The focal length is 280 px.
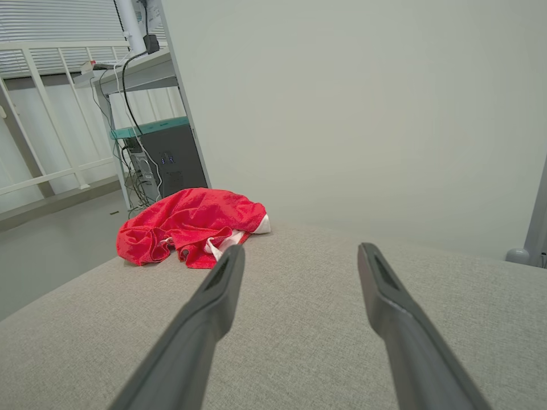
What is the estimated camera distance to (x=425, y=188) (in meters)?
0.601

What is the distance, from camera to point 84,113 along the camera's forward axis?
6.383 ft

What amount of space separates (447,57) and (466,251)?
0.407 m

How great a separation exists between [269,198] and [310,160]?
22.5cm

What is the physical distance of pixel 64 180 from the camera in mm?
2236

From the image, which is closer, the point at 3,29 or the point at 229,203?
the point at 229,203

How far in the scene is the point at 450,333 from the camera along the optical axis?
0.763 feet

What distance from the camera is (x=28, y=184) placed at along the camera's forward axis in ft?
6.724

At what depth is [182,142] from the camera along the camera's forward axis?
5.676 ft

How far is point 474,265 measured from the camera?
32.6 centimetres

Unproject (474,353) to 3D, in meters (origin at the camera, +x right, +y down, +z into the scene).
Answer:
(0.161, 0.120, 0.211)

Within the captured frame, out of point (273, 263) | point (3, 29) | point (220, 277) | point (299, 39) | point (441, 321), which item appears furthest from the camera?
point (3, 29)

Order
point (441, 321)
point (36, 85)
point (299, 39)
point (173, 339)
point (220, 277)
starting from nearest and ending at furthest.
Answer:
point (173, 339), point (220, 277), point (441, 321), point (299, 39), point (36, 85)

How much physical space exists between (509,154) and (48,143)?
2582mm

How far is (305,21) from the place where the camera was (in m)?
0.634

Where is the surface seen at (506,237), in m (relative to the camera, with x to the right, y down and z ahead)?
(0.473, 0.066, 0.532)

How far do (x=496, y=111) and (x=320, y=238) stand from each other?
395 mm

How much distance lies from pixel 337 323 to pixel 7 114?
2442 millimetres

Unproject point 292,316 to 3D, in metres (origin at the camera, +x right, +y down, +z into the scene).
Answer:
(0.019, 0.114, 0.287)

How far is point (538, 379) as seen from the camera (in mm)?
182

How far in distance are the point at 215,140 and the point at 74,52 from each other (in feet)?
5.502

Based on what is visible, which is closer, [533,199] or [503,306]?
[503,306]

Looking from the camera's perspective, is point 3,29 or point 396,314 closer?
point 396,314
